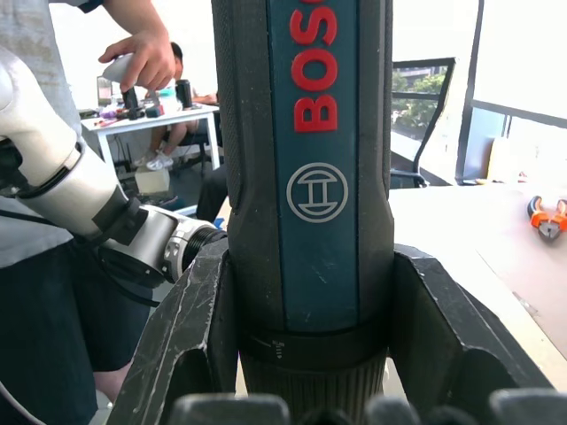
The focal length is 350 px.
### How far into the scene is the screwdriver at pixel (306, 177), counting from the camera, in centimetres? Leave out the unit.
6.6

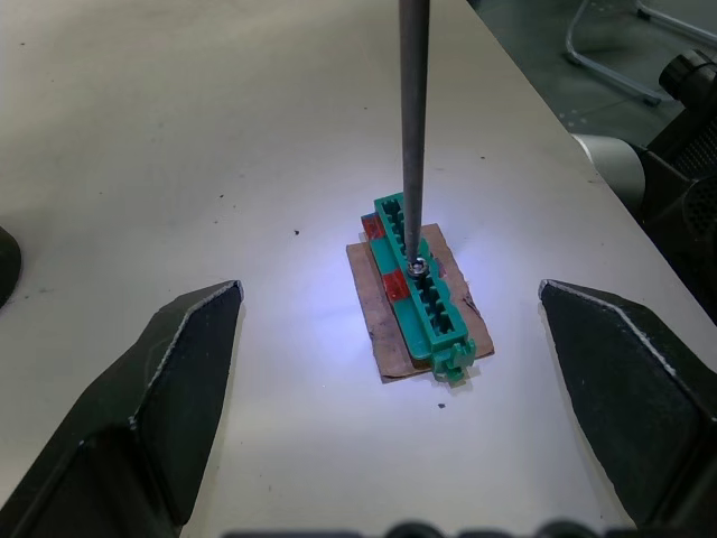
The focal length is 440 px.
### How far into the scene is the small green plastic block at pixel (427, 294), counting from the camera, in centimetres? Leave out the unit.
10.7

